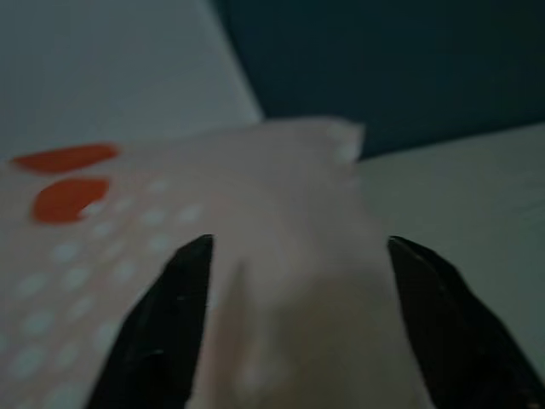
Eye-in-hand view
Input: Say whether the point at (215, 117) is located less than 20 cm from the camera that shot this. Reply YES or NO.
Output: NO
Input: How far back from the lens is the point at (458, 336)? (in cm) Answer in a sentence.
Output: The depth at the point at (458, 336) is 7.6 cm.
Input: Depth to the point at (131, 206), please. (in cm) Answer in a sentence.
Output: From the viewpoint of this photo, the point at (131, 206) is 19.6 cm away.
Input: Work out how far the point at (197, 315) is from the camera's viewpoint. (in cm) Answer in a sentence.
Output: The camera's distance to the point at (197, 315) comes out to 9.4 cm.
